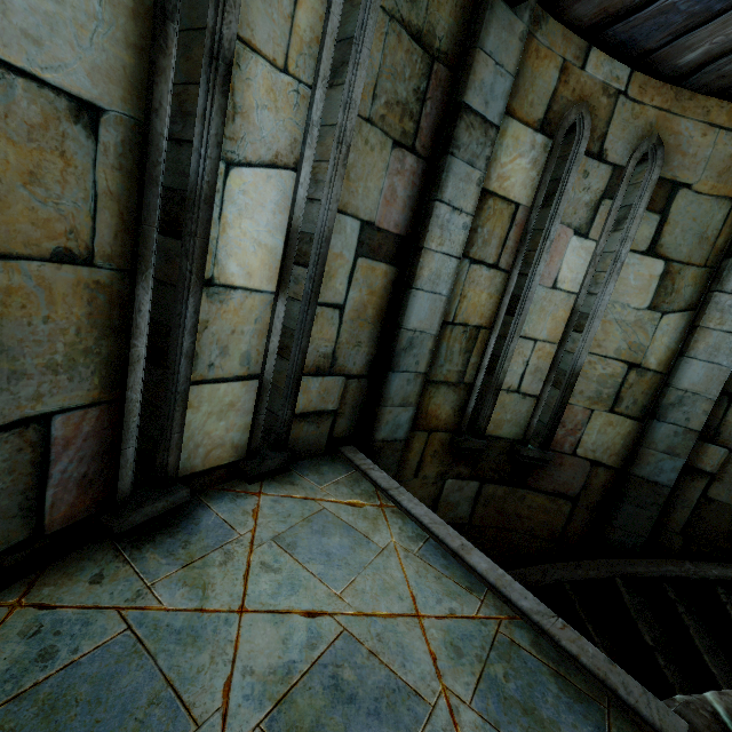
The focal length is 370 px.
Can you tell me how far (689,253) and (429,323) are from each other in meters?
3.06

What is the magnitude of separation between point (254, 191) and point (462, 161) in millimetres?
1854

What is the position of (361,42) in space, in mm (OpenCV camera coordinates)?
(-25, -2021, 2289)

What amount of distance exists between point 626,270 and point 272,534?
441 centimetres

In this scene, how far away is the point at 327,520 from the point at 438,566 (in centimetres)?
80

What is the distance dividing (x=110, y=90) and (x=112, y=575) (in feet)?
7.04

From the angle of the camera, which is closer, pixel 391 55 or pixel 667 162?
pixel 391 55

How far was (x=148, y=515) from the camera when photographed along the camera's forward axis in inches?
81.8

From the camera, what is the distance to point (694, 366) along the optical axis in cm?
408

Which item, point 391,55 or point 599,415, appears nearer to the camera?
point 391,55

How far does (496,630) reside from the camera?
2.04 meters

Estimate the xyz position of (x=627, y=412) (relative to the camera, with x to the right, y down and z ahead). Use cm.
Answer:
(314, 56, 439)

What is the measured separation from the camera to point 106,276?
1602 millimetres

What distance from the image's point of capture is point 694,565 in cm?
431

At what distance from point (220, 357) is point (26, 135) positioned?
1.31 metres

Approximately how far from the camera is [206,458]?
2.48 meters

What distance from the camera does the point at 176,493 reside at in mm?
2238

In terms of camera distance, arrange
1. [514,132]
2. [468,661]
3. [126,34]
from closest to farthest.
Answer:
[126,34]
[468,661]
[514,132]

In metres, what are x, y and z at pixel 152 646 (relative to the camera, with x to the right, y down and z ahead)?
(-0.90, 1.19, 1.55)

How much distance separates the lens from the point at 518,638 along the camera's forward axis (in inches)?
79.7

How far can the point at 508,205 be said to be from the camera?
3574 mm

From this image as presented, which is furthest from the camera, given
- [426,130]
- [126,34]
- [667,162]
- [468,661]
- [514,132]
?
[667,162]

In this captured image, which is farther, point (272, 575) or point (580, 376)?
point (580, 376)
